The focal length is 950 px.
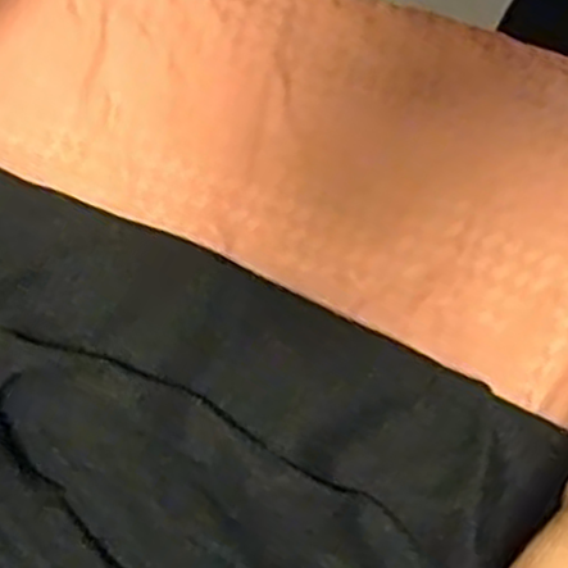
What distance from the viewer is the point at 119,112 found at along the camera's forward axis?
543mm

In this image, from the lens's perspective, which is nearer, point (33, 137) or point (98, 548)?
point (98, 548)

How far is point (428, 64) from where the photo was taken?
57.7cm

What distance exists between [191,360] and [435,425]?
0.129 meters

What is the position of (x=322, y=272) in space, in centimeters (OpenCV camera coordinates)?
(2.0, -0.6, 54.7)

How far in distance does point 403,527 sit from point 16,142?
0.991 ft

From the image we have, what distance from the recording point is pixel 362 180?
0.556m

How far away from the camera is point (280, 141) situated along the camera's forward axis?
552mm

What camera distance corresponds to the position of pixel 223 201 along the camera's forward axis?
54.2 cm

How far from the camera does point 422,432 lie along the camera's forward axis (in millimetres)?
503

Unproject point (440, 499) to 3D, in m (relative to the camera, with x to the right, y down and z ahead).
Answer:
(0.077, 0.109, 0.495)

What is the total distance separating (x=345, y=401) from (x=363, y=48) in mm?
212

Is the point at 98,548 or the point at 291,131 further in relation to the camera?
the point at 291,131

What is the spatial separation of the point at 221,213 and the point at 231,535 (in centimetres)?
17.8

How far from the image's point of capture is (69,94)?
543 mm

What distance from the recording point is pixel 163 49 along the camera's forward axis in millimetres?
552

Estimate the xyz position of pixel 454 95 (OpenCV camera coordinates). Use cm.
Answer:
(9.6, -10.9, 57.1)

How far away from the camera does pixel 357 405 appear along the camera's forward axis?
503 mm

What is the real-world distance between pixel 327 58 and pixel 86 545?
309mm

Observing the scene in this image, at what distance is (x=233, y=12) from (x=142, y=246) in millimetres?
156
